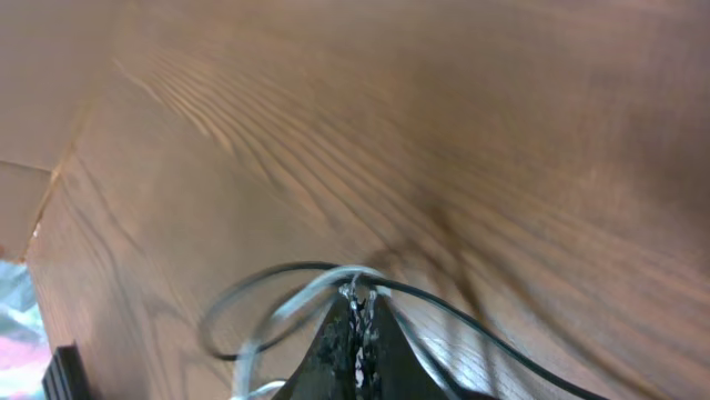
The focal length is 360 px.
Distance (the surface at (x=689, y=101), the surface at (x=302, y=352)): 23.5 centimetres
Distance (the surface at (x=175, y=51), the surface at (x=643, y=36)): 57.6 centimetres
Distance (the surface at (x=425, y=201), the surface at (x=26, y=39)): 77.2 centimetres
measured depth of the surface at (x=425, y=201): 26.4 centimetres
depth of the surface at (x=26, y=39): 62.4 centimetres
the surface at (x=173, y=76) depth: 54.0 centimetres
the surface at (x=302, y=352) distance to camera: 8.1 centimetres
